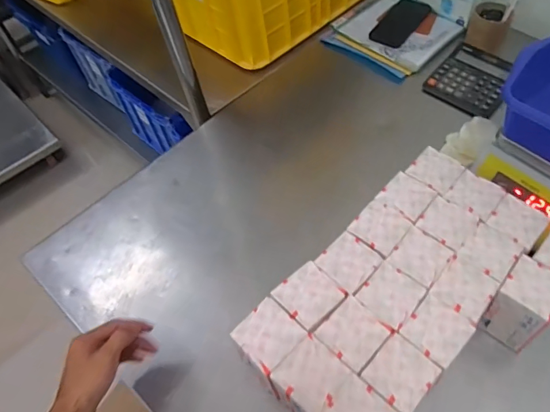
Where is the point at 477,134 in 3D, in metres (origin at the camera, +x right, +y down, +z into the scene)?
(0.357, -0.125, 0.732)

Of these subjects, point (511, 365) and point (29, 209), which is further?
point (29, 209)

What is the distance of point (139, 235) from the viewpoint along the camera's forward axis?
2.485 feet

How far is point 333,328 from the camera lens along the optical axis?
1.656 feet

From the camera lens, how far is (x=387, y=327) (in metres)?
0.499

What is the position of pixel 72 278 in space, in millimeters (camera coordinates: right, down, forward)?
(-306, 111, 727)

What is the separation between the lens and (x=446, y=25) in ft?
3.177

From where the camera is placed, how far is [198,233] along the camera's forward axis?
2.465 feet

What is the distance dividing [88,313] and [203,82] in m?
0.665

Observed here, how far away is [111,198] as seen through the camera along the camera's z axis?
79.8cm

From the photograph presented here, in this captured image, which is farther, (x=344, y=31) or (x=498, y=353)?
(x=344, y=31)

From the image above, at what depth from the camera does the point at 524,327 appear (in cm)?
51.7

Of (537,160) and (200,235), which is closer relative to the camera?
(537,160)

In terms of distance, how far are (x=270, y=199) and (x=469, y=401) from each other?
1.428 feet

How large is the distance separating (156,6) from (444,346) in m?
0.707

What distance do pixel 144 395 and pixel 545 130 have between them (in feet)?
2.194

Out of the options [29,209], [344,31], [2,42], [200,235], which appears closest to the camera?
[200,235]

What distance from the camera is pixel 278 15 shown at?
40.67 inches

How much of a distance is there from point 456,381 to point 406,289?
160 mm

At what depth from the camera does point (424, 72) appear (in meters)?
0.897

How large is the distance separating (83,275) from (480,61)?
851 millimetres

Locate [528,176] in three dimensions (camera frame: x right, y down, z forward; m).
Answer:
(0.397, -0.046, 0.638)

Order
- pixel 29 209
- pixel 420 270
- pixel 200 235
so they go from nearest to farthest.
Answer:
pixel 420 270, pixel 200 235, pixel 29 209
